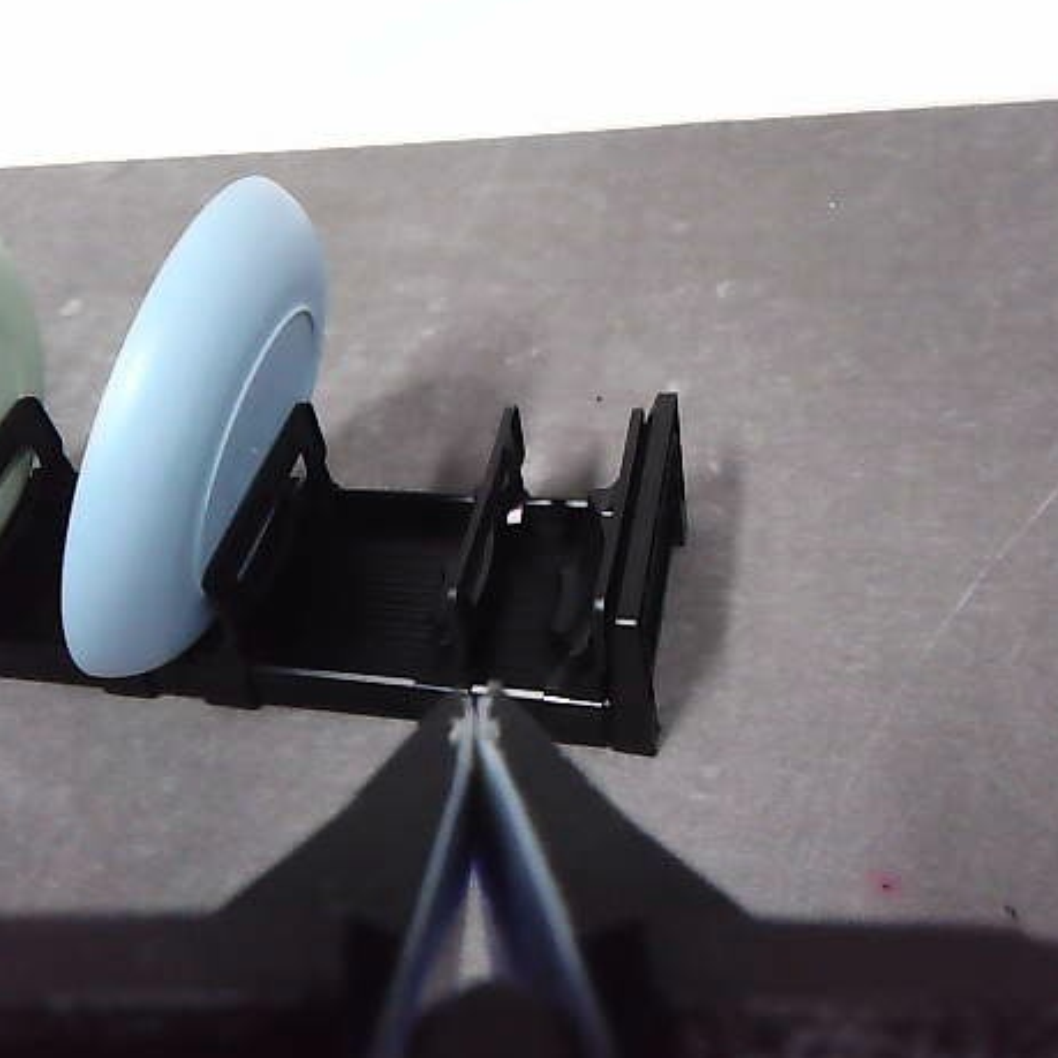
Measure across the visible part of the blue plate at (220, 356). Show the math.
Physical size ≈ 18.4 cm
Opposite edges: (85, 669), (292, 198)
Size in pixels = √((292 - 85)² + (669 - 198)²) = 514 px
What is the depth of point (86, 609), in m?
0.340
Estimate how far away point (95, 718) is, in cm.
45.3
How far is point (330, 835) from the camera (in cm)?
9.1
